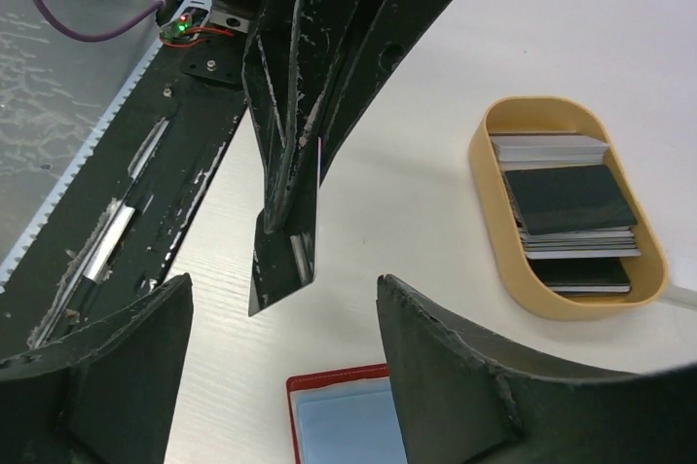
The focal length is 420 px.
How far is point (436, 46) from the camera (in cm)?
45.5
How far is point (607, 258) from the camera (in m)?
0.32
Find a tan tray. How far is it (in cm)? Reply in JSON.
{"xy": [518, 114], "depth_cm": 36.9}
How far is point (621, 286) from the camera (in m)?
0.31
